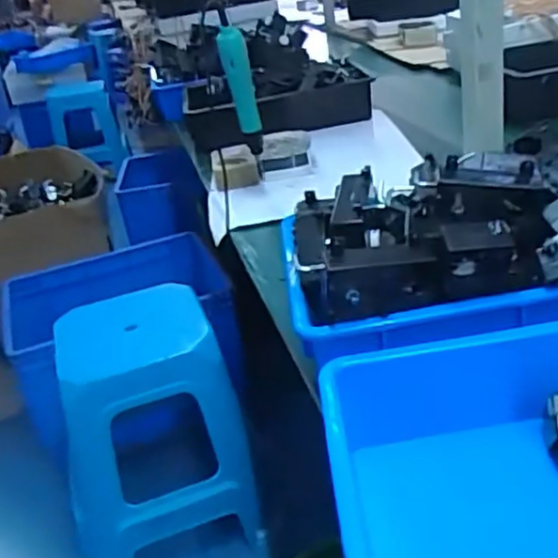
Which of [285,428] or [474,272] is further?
[285,428]

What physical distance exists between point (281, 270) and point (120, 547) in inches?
30.22

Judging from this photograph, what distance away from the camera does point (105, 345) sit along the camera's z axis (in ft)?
4.43

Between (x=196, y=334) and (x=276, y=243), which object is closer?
(x=276, y=243)

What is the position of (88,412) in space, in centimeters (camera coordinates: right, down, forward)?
(-35.4, 24.9, 128.1)

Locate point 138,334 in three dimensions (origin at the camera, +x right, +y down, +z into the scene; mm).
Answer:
(-280, 111, 1360)

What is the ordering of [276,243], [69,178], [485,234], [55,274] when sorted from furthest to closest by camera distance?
[69,178] > [55,274] > [276,243] > [485,234]

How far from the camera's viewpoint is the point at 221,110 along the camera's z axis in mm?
1377

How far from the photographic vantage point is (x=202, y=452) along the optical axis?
1.83m

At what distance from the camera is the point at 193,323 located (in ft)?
4.45

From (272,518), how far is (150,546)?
371 mm

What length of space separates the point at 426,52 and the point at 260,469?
1.43 m

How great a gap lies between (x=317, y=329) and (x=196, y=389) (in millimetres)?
736

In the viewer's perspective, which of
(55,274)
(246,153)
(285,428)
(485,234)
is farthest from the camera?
(55,274)

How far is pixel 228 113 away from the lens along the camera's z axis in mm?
1370

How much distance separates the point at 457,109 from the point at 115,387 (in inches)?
41.68

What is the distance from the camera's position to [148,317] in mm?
1406

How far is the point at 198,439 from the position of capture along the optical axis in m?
1.85

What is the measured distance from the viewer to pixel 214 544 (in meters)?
1.43

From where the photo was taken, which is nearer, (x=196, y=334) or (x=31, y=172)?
(x=196, y=334)

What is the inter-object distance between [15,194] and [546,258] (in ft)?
7.42

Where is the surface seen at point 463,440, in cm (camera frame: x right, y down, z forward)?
(15.8, 13.7, 57.0)

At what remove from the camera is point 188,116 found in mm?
1456
